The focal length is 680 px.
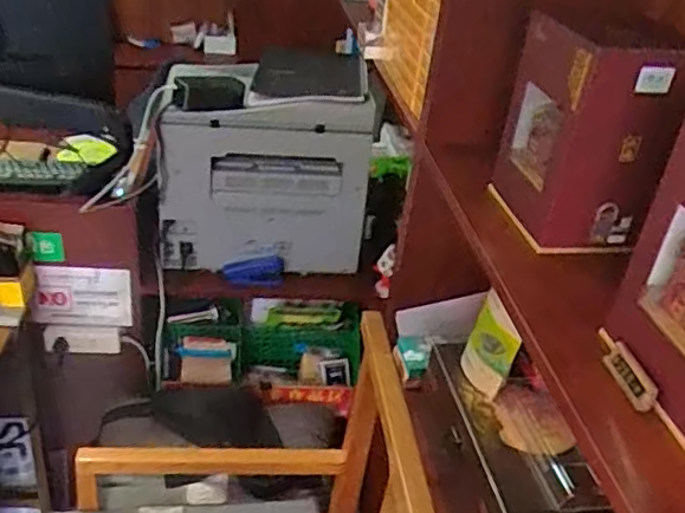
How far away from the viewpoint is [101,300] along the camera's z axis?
1292 mm

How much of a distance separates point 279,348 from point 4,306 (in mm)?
526

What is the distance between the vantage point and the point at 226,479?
1.20 m

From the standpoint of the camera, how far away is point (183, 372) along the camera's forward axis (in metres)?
1.32

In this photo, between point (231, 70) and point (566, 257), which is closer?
point (566, 257)

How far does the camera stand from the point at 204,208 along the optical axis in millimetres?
1286

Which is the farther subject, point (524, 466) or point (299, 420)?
point (299, 420)

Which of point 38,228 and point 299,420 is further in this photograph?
point 299,420

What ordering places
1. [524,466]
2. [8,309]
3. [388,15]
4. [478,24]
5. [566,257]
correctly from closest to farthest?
[566,257], [524,466], [478,24], [8,309], [388,15]

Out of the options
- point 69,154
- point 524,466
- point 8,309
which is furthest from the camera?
point 69,154

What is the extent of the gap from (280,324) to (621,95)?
0.83 m

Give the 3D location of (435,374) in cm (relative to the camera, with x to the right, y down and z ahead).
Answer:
(15.3, 19.4, 113.4)

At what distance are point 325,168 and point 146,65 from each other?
1.45m

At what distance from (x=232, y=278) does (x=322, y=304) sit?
18.8 cm

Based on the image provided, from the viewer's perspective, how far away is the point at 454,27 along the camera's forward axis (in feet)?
3.29

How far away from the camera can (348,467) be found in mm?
1065

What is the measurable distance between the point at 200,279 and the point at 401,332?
42.0 cm

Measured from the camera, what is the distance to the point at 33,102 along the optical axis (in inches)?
44.95

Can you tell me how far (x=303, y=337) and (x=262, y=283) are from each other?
0.14 meters

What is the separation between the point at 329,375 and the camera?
1.40 metres

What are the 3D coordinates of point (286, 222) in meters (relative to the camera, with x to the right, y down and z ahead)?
(-0.109, -0.066, 1.323)

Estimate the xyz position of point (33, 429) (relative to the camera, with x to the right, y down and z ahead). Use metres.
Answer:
(-0.667, 0.375, 1.439)

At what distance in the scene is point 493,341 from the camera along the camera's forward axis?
946 millimetres
